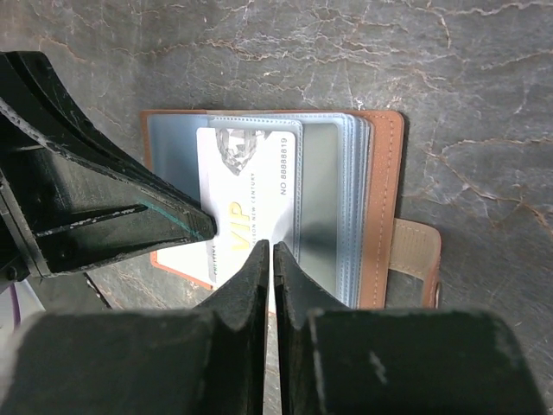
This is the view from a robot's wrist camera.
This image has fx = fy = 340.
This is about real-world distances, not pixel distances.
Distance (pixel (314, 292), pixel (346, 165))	6.1 cm.
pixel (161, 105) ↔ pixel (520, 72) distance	18.2 cm.
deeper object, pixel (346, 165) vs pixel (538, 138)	Pixel (346, 165).
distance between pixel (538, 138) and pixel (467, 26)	4.3 cm.
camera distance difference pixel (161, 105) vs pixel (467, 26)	10.0 cm.
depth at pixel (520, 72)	10.4 cm.
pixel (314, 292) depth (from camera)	8.9 cm.
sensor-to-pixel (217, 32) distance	17.2 cm.
